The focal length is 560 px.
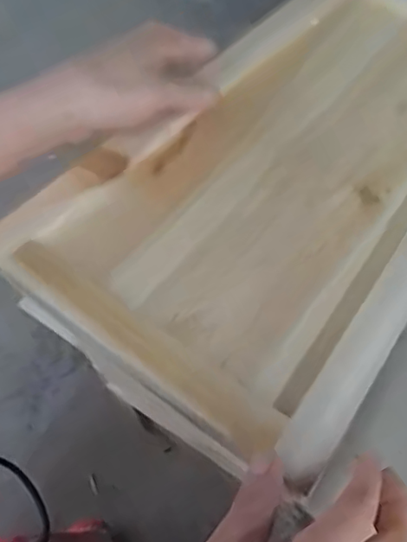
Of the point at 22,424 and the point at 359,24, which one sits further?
the point at 22,424

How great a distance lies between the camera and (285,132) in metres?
0.42

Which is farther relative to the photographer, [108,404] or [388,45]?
[108,404]

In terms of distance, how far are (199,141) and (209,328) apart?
0.500ft

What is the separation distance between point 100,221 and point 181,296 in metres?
0.08

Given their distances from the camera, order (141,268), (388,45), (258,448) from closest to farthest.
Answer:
1. (258,448)
2. (141,268)
3. (388,45)

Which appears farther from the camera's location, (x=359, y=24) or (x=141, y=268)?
(x=359, y=24)

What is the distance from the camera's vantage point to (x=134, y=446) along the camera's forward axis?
105.2 centimetres

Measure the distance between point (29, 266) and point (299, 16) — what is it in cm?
31.6

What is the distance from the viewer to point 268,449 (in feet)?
0.93

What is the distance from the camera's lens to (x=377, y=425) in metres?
0.64

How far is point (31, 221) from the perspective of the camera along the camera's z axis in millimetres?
374

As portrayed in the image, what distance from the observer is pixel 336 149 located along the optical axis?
406 millimetres

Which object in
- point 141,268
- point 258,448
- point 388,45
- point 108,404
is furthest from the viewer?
point 108,404

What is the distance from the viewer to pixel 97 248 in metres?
0.37

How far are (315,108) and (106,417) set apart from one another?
83.1cm

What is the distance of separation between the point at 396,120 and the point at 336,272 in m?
0.14

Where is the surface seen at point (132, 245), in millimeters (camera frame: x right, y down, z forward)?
(-46, -17, 370)

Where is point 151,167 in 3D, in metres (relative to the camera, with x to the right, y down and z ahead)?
(-0.036, -0.074, 0.405)

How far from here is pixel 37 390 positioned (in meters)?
1.15

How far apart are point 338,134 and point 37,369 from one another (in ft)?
3.00

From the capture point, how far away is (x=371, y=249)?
358 mm

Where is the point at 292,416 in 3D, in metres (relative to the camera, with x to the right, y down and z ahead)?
(0.048, 0.078, 0.294)
